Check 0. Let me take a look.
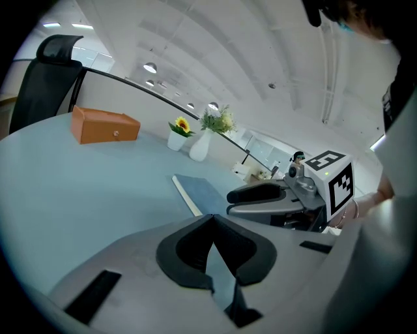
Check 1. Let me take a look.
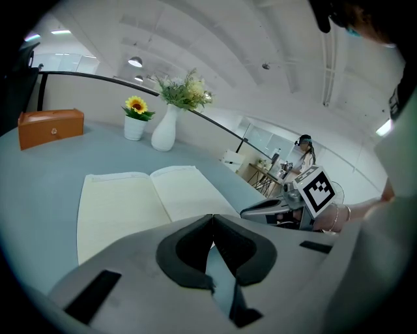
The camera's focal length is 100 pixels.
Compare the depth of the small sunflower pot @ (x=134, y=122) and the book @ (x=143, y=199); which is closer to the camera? the book
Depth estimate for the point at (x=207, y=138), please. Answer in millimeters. around 848 millimetres
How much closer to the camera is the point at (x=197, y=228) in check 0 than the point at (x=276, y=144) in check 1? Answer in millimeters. 4006 millimetres
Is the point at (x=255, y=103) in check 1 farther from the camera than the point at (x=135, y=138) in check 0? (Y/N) Y
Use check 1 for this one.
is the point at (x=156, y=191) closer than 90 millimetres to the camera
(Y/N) N
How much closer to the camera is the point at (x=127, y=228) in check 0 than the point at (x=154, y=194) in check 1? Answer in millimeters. 78 millimetres
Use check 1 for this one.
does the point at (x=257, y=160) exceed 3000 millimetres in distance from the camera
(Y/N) N
